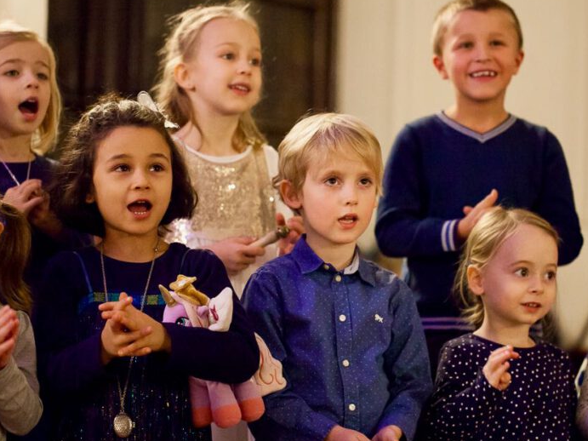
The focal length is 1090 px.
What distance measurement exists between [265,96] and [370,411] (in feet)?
8.01

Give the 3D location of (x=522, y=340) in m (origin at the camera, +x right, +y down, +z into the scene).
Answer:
(0.59, 0.31, 2.80)

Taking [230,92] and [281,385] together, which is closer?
[281,385]

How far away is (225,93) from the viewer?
3.19 meters

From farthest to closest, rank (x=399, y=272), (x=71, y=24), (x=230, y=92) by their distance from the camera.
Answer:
(x=399, y=272) > (x=71, y=24) > (x=230, y=92)

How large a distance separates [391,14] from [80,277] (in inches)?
132

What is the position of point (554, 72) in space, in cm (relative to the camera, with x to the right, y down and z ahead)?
(134, -76, 554)

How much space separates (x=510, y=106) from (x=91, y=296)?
357 centimetres

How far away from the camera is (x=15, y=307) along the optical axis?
2557 mm

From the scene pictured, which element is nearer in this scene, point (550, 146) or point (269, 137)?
point (550, 146)

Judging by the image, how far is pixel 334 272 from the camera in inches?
104

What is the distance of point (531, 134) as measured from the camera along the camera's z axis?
3.29 metres

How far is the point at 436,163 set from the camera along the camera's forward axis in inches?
128

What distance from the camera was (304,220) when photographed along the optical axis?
2.73 meters

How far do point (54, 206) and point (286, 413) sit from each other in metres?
0.73

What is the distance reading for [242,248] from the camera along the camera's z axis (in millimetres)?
2902

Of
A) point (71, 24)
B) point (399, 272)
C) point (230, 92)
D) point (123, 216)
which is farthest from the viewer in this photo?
point (399, 272)

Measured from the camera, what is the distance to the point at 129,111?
2.58 meters

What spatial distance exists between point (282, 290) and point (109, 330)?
1.82 ft

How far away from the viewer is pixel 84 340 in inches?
91.6

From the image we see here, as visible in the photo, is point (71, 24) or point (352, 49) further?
point (352, 49)

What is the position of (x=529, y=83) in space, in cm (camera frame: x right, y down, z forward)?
(121, -70, 553)

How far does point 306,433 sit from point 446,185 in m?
1.06
